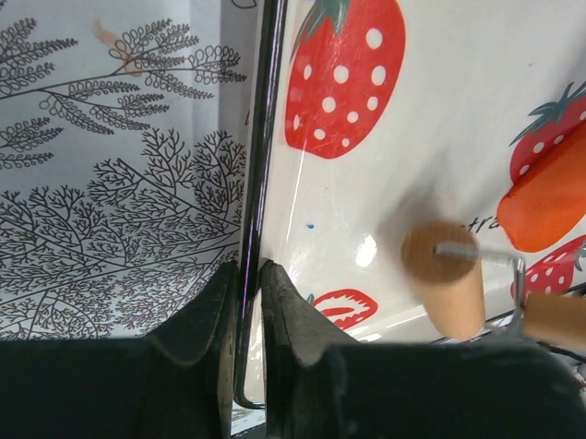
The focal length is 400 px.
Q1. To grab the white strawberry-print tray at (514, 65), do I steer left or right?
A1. right

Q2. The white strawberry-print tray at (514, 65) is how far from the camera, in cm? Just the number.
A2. 14.0

